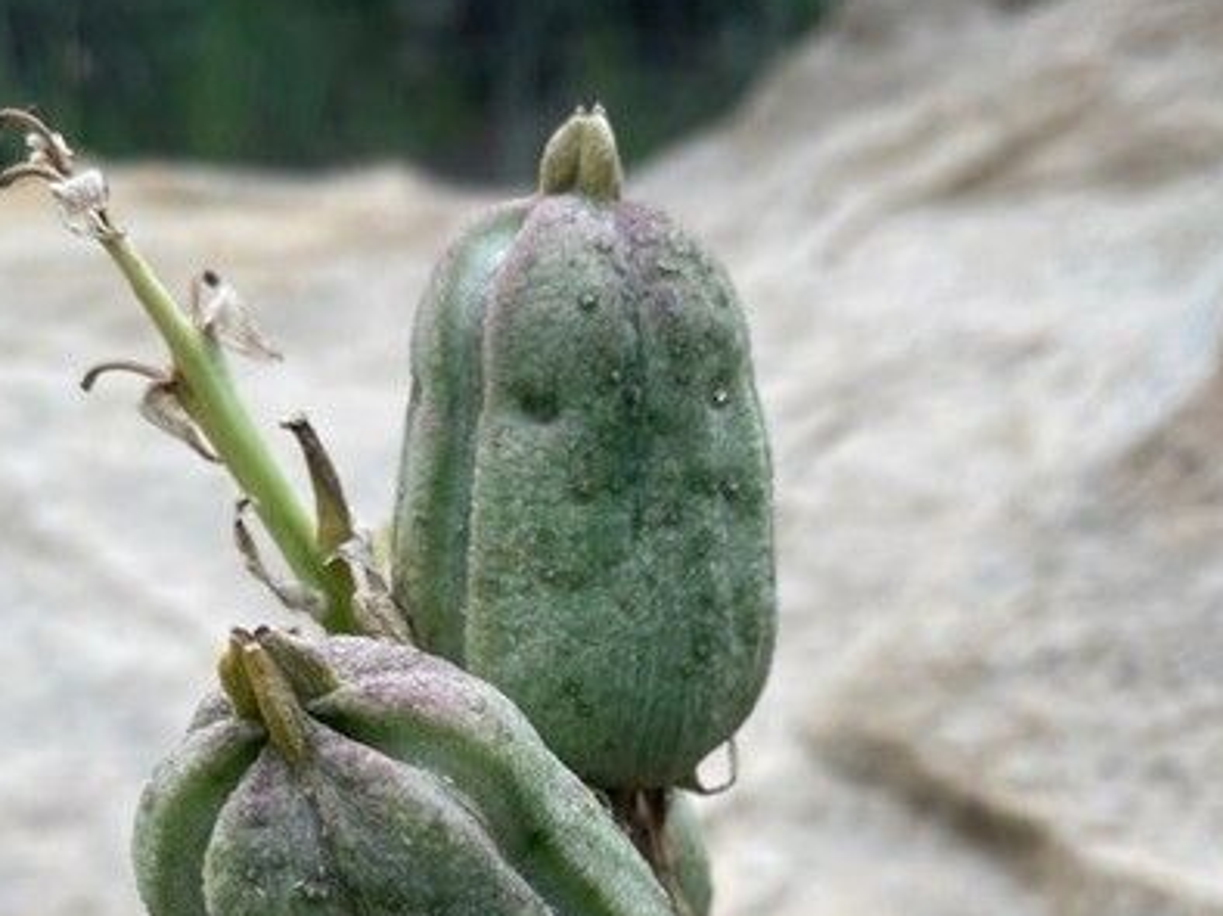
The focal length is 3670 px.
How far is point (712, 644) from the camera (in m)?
0.277
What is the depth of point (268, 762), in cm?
25.0
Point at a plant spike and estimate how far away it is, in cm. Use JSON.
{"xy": [190, 361], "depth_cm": 27.2}
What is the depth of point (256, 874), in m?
0.248
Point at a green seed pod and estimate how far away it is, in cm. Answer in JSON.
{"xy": [591, 473], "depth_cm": 27.1}
